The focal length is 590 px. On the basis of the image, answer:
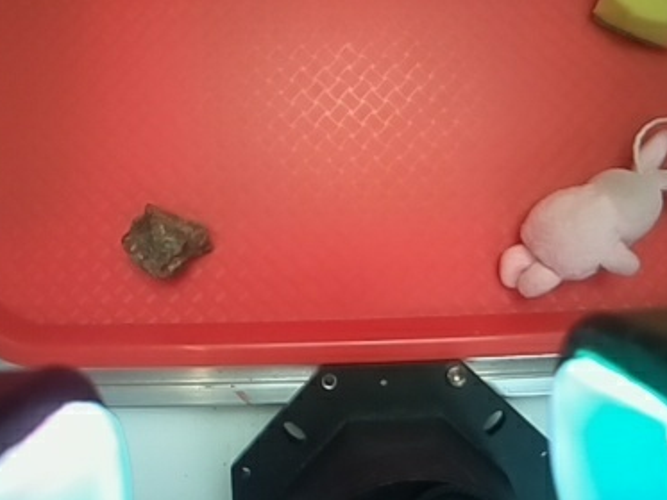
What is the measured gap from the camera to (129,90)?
1.010ft

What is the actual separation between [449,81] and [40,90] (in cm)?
22.0

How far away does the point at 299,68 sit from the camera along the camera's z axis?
30.8 centimetres

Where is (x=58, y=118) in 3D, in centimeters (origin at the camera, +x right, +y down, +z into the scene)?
(-14.7, -6.9, 30.8)

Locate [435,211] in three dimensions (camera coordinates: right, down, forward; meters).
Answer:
(0.053, -0.020, 0.306)

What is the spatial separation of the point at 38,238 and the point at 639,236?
30.9 cm

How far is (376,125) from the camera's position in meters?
0.31

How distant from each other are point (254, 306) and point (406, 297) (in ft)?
0.26

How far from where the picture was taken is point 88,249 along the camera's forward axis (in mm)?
307

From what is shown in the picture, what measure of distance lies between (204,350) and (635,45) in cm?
27.6

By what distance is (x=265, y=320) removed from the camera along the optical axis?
0.31m

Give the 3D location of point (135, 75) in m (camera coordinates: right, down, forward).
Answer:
(-0.106, -0.092, 0.308)

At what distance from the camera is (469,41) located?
1.008ft

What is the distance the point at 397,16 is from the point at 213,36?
10.0 centimetres

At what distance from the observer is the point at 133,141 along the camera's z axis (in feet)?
1.01

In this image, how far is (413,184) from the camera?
0.31 meters

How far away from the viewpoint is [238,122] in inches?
12.11

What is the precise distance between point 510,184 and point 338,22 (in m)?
0.13
